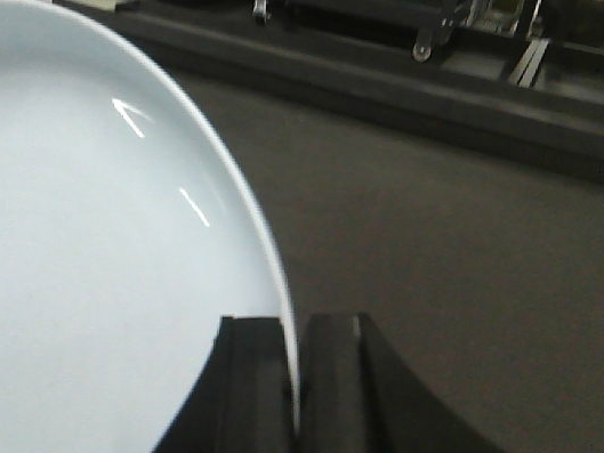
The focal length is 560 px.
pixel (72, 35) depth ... 155mm.
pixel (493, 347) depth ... 574mm.
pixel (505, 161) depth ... 921mm.
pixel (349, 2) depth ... 1585mm.
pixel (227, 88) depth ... 1045mm.
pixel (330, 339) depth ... 108mm.
